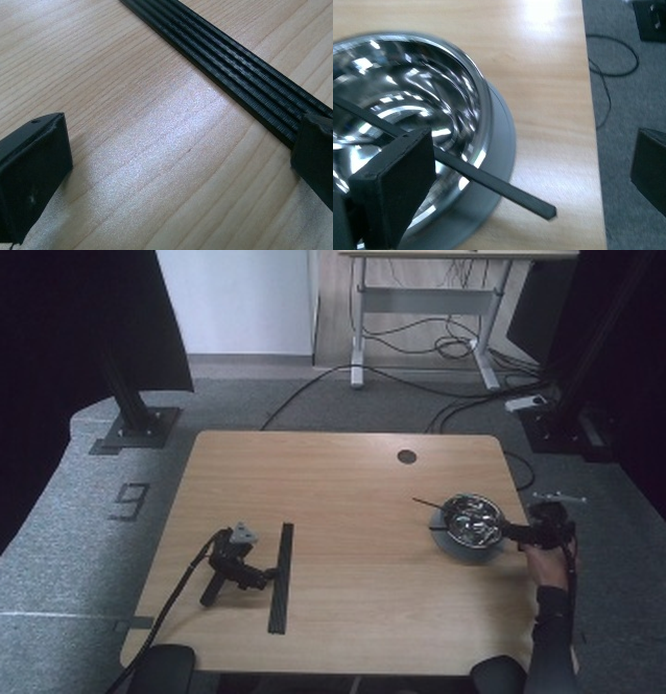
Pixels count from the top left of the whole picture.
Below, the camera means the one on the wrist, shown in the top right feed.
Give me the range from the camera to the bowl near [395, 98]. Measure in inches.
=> ~7.0 inches.
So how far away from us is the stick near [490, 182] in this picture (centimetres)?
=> ~10.3 centimetres.
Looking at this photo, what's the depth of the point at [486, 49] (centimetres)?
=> ~21.7 centimetres.
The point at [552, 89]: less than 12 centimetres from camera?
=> No.
